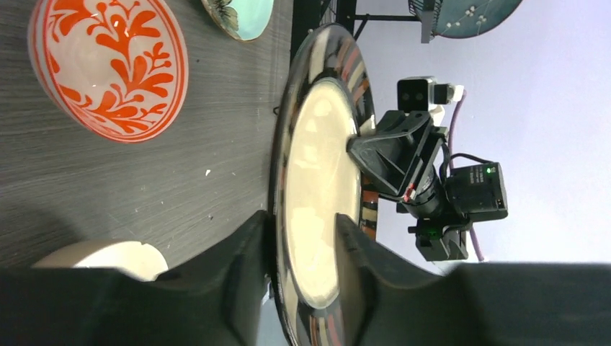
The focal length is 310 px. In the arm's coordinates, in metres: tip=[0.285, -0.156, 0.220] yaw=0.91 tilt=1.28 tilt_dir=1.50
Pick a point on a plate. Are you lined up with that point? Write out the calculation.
Plate: at (106, 46)
Going straight down, the gripper lands at: (24, 170)
Error right in the image ≈ 0.065 m
Error up in the image ≈ 0.084 m
Image right, in the arm's axes = (cos(yaw), sin(yaw)) = (cos(0.91), sin(0.91)) = (0.614, 0.790)
Image up, in the arm's axes = (-sin(yaw), cos(yaw)) = (-0.790, 0.614)
Move = error right · image right + error up · image up = 0.065 · (0.614, 0.790) + 0.084 · (-0.790, 0.614) = (-0.026, 0.103) m
Goal = tip + move = (0.285, -0.156) + (-0.026, 0.103) = (0.259, -0.053) m
Length of the move = √((-0.026)² + 0.103²) = 0.106 m
Lined up (within 0.02 m)? 0.106 ≥ 0.02, so no
